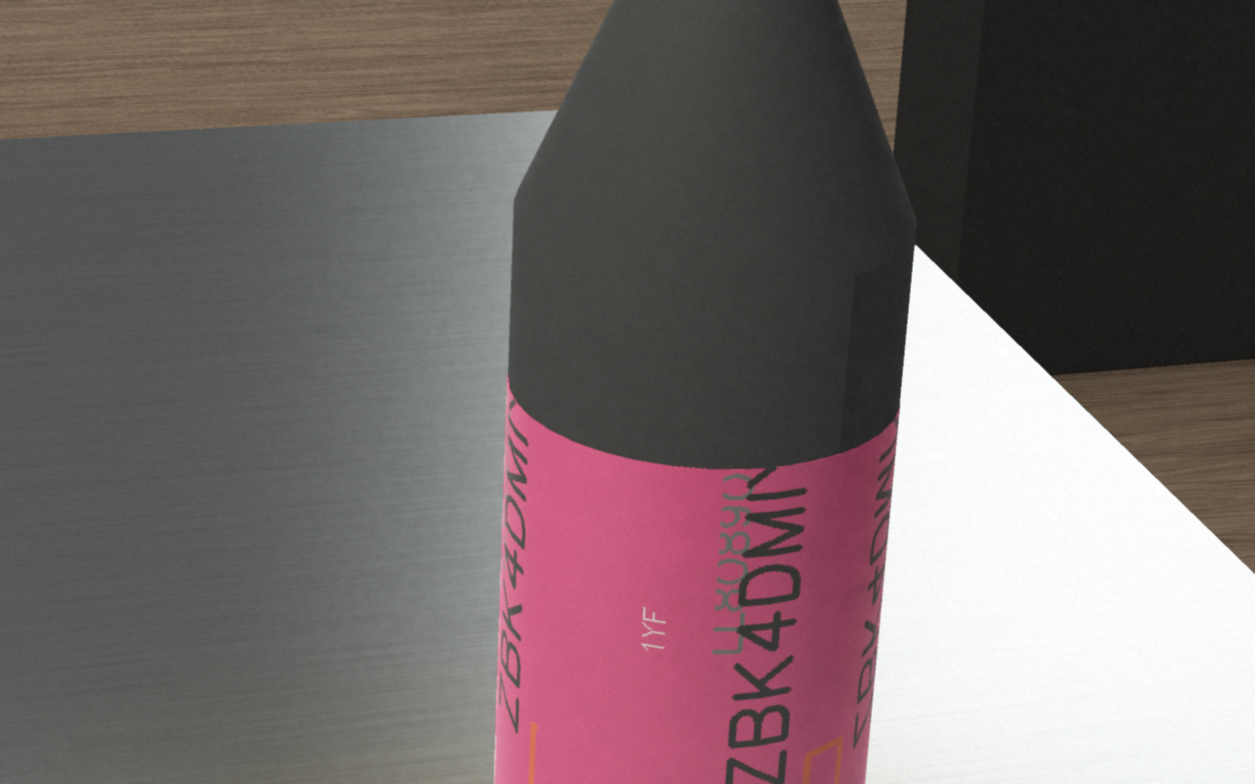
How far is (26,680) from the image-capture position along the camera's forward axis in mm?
749

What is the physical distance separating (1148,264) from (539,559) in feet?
7.420

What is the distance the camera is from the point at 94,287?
3.240 ft

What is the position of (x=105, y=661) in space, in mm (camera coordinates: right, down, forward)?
(-135, 70, 760)

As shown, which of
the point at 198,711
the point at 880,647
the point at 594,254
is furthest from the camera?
the point at 880,647

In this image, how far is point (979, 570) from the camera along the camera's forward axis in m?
0.829

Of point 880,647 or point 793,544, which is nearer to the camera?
point 793,544

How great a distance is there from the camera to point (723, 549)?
0.541 meters

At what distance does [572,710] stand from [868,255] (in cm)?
10.7

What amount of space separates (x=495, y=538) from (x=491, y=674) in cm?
7.7

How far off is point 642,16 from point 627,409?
7.1cm

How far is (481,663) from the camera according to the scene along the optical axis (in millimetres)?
768

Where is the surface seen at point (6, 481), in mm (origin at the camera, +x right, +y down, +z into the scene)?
(-180, 26, 852)

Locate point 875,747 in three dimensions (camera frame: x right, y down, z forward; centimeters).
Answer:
(6.2, 8.9, 73.9)

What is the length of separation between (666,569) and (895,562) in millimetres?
297

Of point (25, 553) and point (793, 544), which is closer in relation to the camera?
point (793, 544)

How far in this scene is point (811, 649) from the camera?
558mm

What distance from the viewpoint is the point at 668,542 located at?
541mm

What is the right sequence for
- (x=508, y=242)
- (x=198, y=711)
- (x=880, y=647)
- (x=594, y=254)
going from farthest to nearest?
(x=508, y=242) > (x=880, y=647) > (x=198, y=711) > (x=594, y=254)

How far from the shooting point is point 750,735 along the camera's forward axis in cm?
55.9

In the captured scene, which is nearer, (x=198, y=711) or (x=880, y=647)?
(x=198, y=711)

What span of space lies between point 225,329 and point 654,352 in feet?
1.491

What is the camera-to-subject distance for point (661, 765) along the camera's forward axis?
560mm
